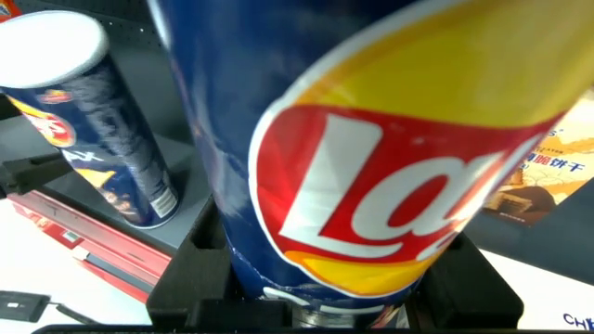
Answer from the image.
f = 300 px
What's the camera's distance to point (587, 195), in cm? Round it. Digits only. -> 36
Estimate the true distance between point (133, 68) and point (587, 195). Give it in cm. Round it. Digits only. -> 73
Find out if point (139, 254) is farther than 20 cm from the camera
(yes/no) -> Yes
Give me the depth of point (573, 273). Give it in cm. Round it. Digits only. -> 30
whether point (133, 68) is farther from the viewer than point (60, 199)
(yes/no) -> Yes
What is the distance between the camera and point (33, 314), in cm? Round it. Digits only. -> 113
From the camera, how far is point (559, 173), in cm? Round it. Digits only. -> 25
